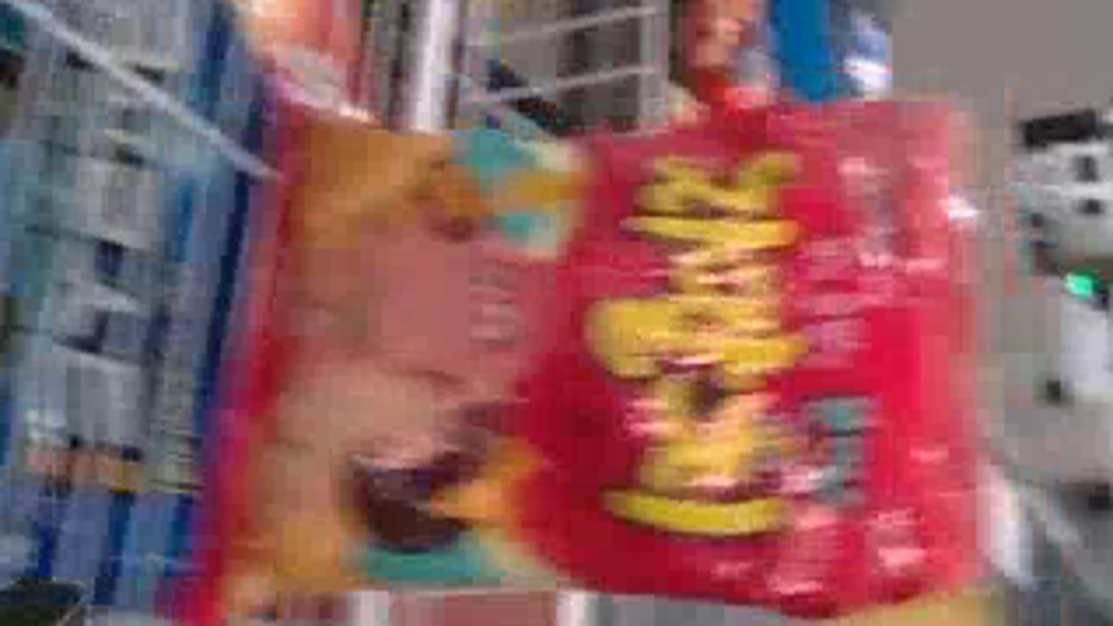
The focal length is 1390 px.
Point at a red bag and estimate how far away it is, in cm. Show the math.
Location: (684, 351)
Edges: (229, 367), (975, 358)
Size in pixels = √((975 − 229)² + (367 − 358)²) = 746 px
Real size ≈ 21.6 cm
Distance from the camera = focal length × real size / size in pixels = 1390 × 21.6 / 746 = 40.2 cm
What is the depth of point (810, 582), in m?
0.358
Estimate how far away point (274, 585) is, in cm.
37.8
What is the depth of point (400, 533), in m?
0.373
